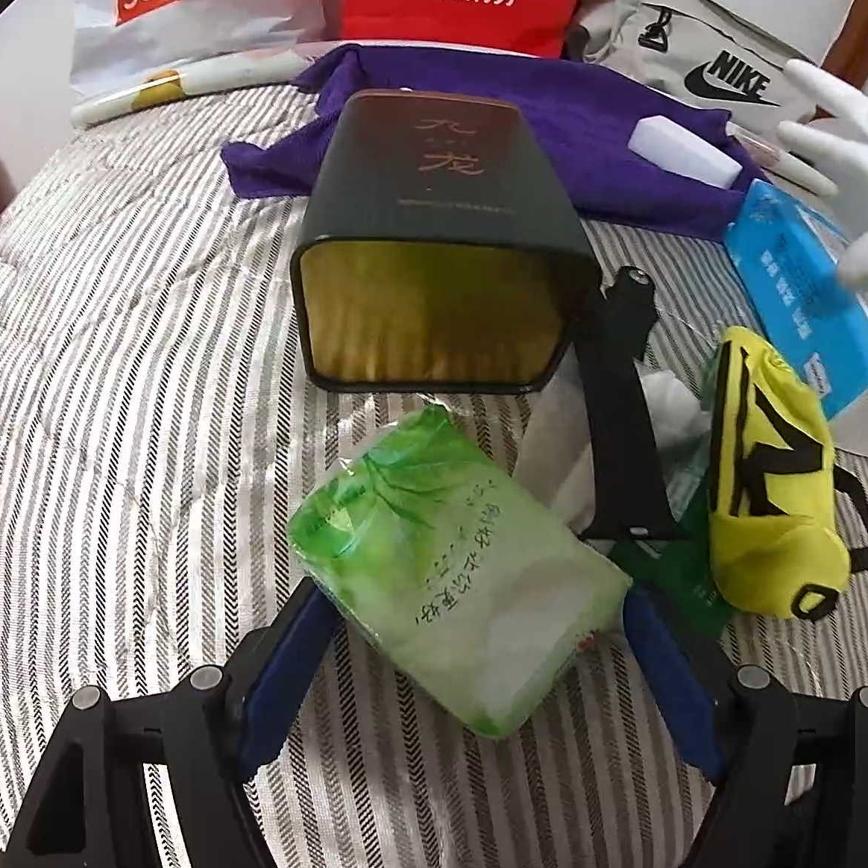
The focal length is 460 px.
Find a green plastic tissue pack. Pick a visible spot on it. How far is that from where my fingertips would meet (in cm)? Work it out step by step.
Where the fingertips would meet: at (479, 584), depth ≈ 13.1 cm
Green plastic tissue pack: at (458, 581), depth ≈ 10.1 cm
Ahead = object depth − fingertip depth = 10.1 − 13.1 = -3.0 cm
Right of the fingertips ≈ -0.5 cm
Down from the fingertips ≈ -0.9 cm
Total distance = √(ahead² + right² + down²) = √((-3.0)² + (-0.5)² + (-0.9)²) = 3.2 cm
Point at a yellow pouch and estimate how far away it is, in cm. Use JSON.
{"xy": [763, 484], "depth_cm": 13.3}
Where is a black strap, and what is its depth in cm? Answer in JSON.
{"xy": [626, 424], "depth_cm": 13.7}
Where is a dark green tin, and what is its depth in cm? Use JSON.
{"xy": [443, 245], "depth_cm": 9.8}
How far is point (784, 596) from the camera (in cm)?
12.1
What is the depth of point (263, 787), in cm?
9.1
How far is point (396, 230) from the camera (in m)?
0.094
